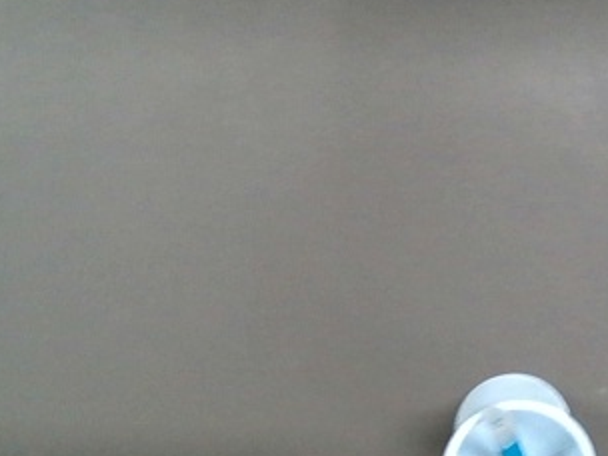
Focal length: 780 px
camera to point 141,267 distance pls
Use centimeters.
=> 57.8 centimeters
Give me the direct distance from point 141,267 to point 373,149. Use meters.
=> 0.185 meters
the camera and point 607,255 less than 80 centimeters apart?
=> Yes
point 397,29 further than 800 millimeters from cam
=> No
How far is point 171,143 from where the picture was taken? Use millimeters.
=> 573 millimeters
